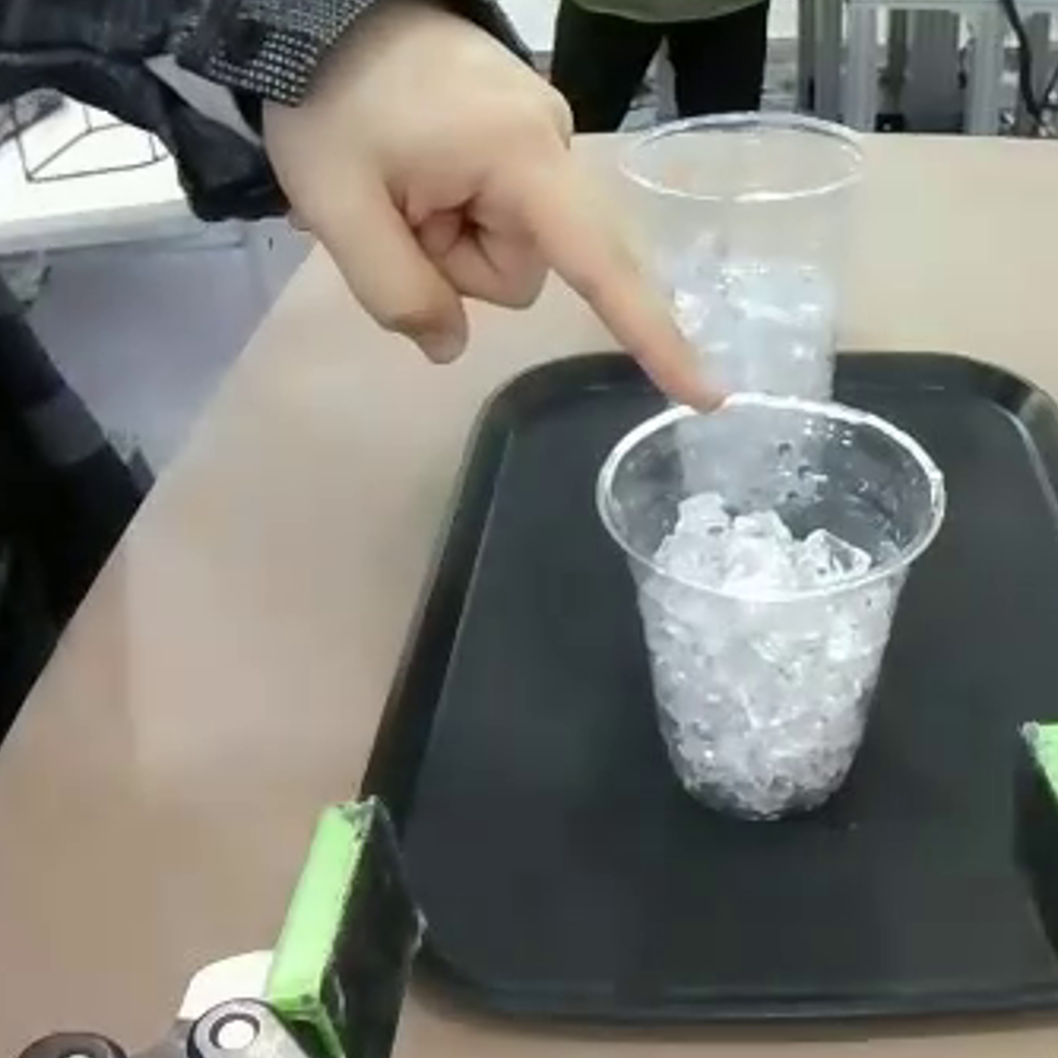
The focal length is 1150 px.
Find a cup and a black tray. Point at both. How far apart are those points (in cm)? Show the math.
Cup: at (739, 612), depth ≈ 28.1 cm
Black tray: at (584, 891), depth ≈ 31.9 cm
Difference across the image ≈ 10.0 cm
Depth difference = 31.9 - 28.1 = 3.8 cm
Total distance = √(difference across the image² + depth difference²) = √(10.0² + 3.8²) = 10.7 cm
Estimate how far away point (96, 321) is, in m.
2.635
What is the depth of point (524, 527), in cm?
46.6
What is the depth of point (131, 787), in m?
0.350
